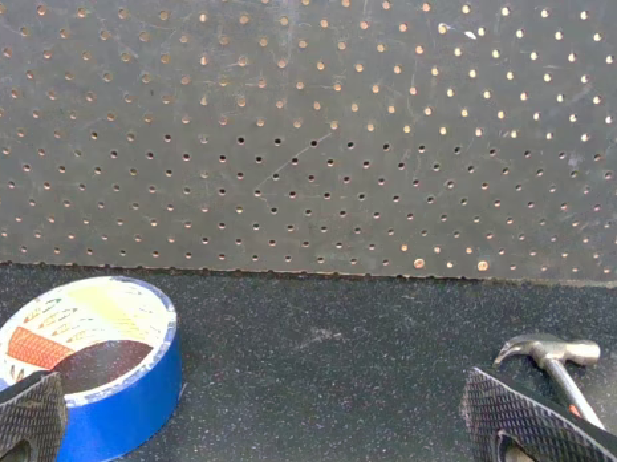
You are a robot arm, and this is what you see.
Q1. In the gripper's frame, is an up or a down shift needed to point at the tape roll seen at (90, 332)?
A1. down

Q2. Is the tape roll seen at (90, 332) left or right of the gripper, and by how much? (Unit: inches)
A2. left by 4.3 inches

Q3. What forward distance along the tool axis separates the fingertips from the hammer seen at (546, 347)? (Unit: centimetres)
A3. 13.9 centimetres

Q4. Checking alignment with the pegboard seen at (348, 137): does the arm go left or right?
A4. right

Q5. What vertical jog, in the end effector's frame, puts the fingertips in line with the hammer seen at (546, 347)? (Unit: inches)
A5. down by 4.5 inches

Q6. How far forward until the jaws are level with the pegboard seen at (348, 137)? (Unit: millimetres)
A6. 228 millimetres

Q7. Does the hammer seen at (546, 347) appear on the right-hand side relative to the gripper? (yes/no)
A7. yes

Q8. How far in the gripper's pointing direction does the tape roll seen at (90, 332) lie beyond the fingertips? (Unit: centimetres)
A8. 13.6 centimetres

